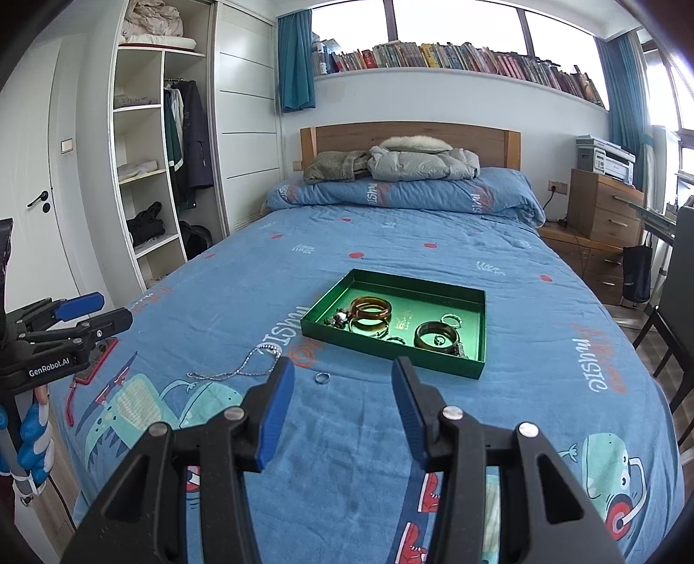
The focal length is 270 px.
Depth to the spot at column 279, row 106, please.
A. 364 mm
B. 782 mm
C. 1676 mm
C

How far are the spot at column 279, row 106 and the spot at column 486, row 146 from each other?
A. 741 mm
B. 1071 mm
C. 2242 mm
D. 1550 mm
D

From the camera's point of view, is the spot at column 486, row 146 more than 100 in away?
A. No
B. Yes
A

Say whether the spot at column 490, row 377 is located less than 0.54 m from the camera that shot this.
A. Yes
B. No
A

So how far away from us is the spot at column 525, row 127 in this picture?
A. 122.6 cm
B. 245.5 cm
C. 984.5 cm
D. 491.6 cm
A

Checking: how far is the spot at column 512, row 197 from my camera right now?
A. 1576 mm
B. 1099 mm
B

